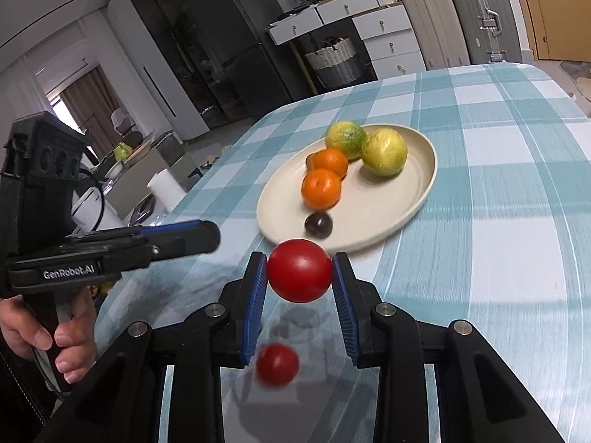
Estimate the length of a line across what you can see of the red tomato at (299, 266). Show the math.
Actual size ≈ 3.0 cm
Edges: (299, 239), (299, 303)
Size in the image = 303 − 239 = 64 px
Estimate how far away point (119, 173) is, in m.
1.127
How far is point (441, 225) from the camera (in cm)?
19.3
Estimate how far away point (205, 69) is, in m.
2.299
